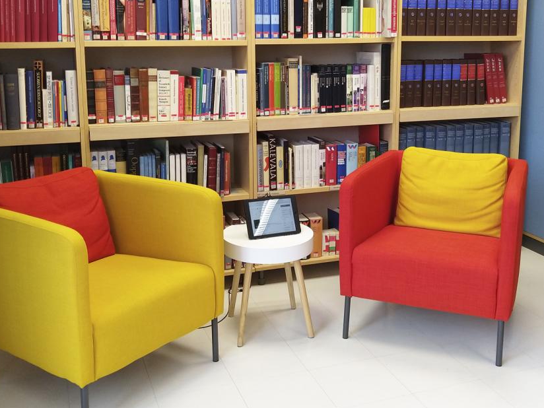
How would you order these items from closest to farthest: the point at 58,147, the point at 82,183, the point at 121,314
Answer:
the point at 121,314 → the point at 82,183 → the point at 58,147

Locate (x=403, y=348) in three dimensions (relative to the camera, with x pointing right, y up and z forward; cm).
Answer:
(56, -61, 307)

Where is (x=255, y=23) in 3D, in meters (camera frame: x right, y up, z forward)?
(-0.08, 0.87, 3.54)

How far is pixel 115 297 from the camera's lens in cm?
251

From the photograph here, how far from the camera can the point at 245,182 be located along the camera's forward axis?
379 centimetres

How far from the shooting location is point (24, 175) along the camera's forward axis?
3.38 m

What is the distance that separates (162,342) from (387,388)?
86 cm

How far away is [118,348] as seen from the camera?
96.1 inches

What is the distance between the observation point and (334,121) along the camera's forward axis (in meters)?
3.76

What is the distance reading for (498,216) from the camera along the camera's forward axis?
321cm

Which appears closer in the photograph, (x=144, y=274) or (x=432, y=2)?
(x=144, y=274)

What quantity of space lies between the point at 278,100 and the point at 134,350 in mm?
1639

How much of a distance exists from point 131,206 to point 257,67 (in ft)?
3.59

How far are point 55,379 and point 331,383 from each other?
3.50 feet

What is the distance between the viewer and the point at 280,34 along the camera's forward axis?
3.62 metres

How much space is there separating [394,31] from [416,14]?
192mm

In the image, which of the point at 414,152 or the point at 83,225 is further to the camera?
the point at 414,152

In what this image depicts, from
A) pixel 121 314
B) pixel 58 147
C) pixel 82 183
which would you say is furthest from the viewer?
pixel 58 147

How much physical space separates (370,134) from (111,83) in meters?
1.43

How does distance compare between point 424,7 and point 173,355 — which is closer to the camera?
point 173,355

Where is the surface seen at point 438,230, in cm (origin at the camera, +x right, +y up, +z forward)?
(75, -12, 329)

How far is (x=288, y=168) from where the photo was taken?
12.4 ft

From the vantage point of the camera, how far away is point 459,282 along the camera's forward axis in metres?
2.87
